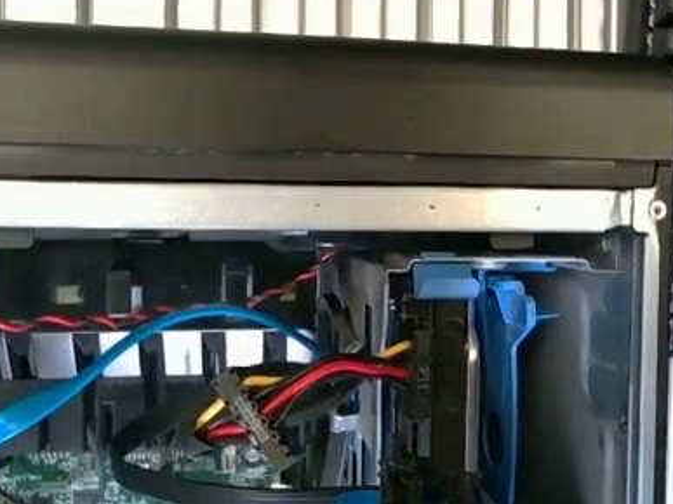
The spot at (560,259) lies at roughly 188mm from the camera.
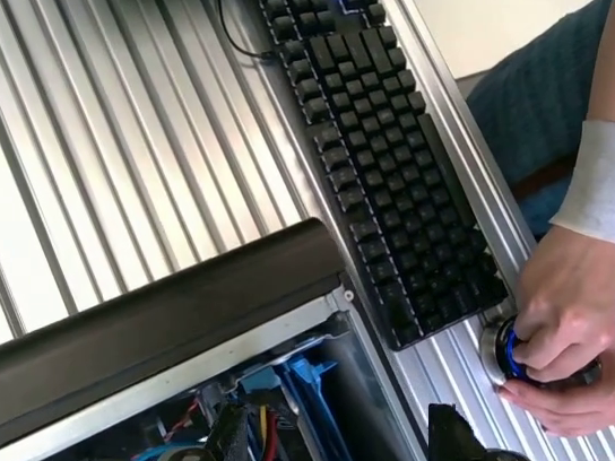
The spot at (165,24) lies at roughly 411mm from the camera.
